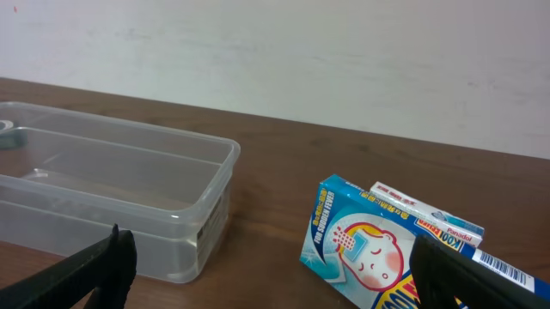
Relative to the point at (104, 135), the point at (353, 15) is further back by 16.7 cm.
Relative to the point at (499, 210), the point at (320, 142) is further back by 13.3 cm.
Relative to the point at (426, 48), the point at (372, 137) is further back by 7.6 cm.
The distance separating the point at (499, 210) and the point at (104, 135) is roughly 54.9 cm.
